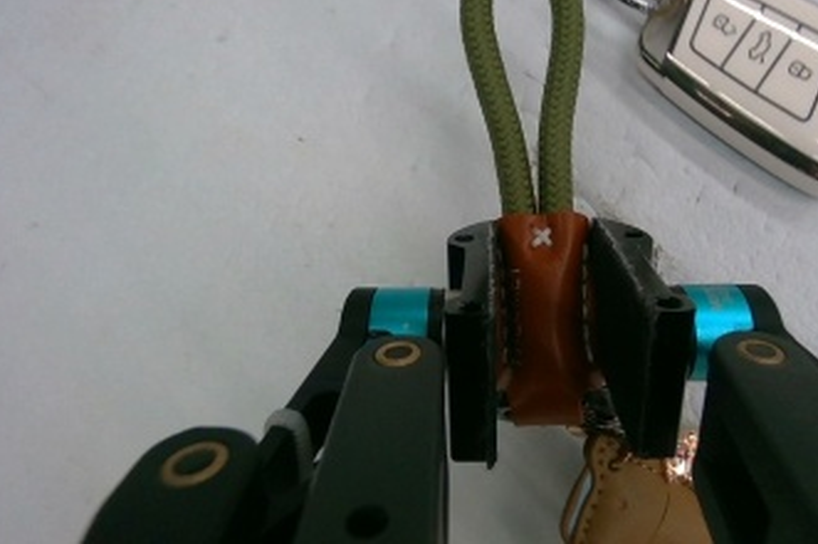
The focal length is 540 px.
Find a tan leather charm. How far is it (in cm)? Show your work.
Location: (544, 364)
Opposite edges: (541, 216), (545, 424)
Size in pixels = √((545 - 541)² + (424 - 216)²) = 208 px
Real size ≈ 3.6 cm
Depth = focal length · real size / size in pixels = 540 · 3.6 / 208 = 9.3 cm
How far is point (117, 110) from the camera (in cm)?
16.8
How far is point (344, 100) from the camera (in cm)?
16.0
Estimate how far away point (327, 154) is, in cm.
15.7
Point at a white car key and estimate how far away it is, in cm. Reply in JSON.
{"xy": [784, 80], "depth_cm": 13.2}
